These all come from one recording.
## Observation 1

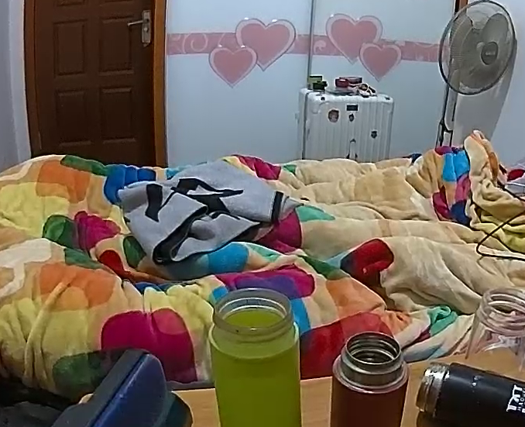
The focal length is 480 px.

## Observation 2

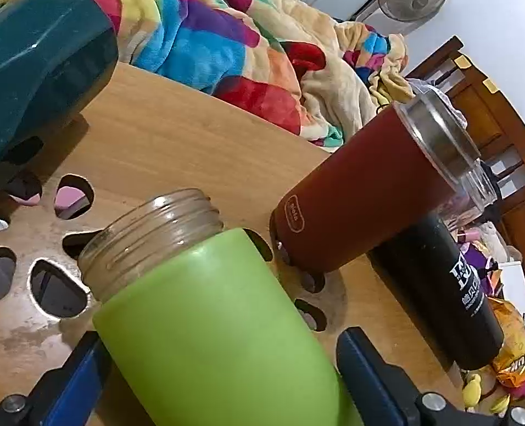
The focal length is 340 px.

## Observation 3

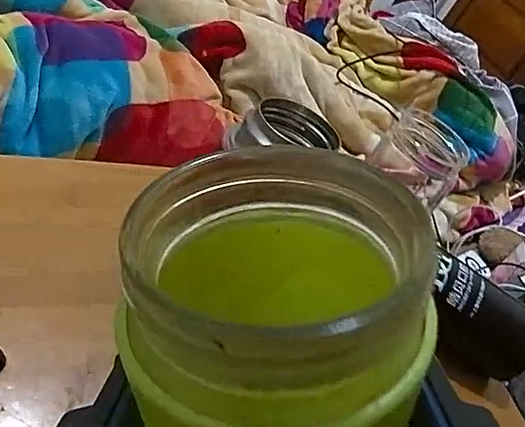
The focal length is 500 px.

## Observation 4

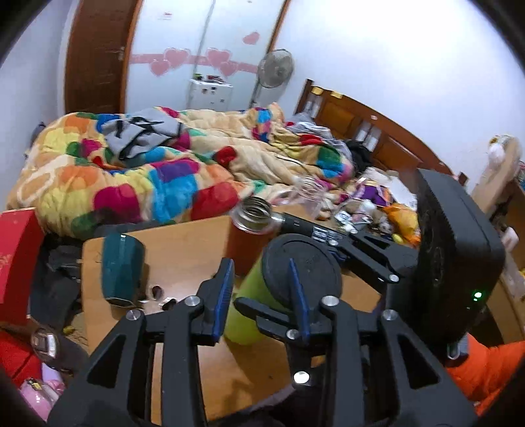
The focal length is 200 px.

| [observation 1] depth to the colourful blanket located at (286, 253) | 87.6 centimeters |
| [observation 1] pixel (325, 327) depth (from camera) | 69.7 centimeters |
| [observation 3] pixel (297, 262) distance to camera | 10.2 centimeters |
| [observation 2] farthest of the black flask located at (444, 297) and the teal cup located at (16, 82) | The black flask |
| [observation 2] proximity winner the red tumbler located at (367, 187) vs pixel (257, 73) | The red tumbler located at (367, 187) |
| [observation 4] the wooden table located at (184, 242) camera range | 34.6 centimeters |
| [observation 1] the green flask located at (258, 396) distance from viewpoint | 30.8 centimeters |
